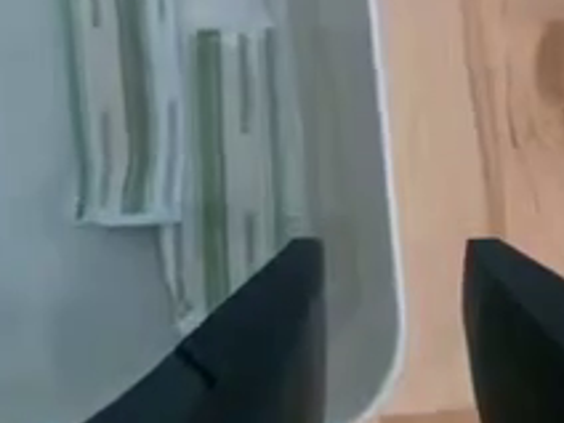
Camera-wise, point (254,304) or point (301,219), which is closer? Point (254,304)
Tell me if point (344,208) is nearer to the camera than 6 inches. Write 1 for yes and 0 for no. 0
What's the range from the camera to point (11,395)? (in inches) Roughly 9.7 inches
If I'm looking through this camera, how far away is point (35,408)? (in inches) Roughly 9.7 inches
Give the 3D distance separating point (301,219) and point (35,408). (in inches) Roughly 3.5 inches
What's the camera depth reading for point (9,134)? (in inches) Roughly 9.7 inches
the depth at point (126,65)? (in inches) Roughly 9.7 inches
